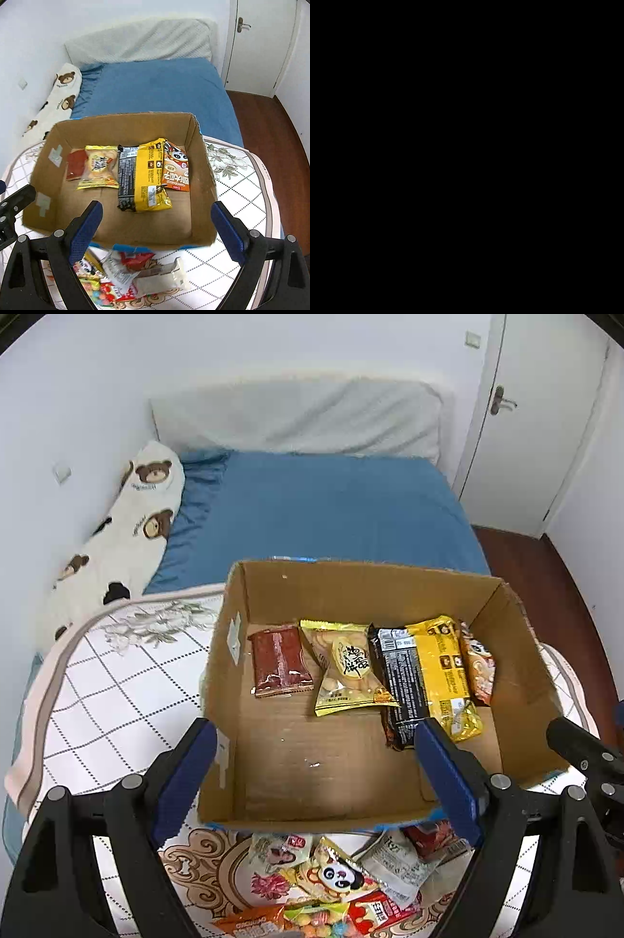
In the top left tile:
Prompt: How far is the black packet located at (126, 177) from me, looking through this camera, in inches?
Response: 11.4 in

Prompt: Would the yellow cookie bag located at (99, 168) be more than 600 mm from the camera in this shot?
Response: No

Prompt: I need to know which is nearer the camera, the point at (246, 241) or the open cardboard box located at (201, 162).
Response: The point at (246, 241)

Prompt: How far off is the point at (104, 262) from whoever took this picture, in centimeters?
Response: 22.3 cm

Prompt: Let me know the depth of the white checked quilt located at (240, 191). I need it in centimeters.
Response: 29.5 cm

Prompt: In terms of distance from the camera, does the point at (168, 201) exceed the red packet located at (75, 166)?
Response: No

